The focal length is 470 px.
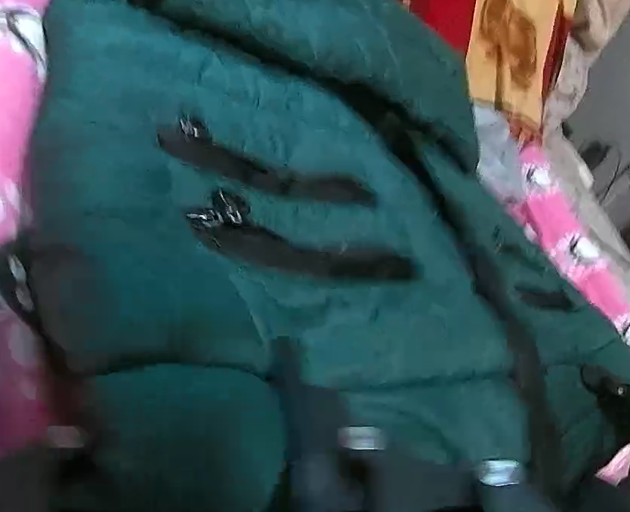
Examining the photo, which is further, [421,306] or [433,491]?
[421,306]

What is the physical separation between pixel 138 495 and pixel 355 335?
9.2 cm

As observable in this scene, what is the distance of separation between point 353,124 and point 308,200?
10.8cm

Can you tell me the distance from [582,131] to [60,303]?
51.20 inches

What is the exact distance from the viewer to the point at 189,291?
105 mm

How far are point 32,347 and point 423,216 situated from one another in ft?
0.64

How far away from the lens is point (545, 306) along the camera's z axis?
1.038ft

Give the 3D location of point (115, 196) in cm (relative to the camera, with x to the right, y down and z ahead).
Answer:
(-5.5, -1.7, 12.1)

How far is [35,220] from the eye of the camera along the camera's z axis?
11.0 cm

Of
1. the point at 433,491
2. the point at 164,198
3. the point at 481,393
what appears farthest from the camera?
the point at 481,393

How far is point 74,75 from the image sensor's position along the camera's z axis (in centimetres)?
15.2

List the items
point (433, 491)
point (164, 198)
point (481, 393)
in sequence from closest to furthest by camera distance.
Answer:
point (433, 491)
point (164, 198)
point (481, 393)

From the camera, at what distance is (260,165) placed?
18.2 centimetres

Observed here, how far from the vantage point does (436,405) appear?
0.15 meters

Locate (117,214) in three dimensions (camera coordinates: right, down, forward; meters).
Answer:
(-0.053, -0.011, 0.116)

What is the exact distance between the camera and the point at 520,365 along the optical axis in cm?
20.1

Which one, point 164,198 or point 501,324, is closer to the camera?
point 164,198

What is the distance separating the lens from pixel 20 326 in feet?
0.34

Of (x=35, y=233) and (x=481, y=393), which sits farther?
(x=481, y=393)

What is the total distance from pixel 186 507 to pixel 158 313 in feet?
0.14

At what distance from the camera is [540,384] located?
204mm

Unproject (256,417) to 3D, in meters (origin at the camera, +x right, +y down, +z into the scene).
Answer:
(-0.011, 0.033, 0.090)

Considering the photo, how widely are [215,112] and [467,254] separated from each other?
0.15 m
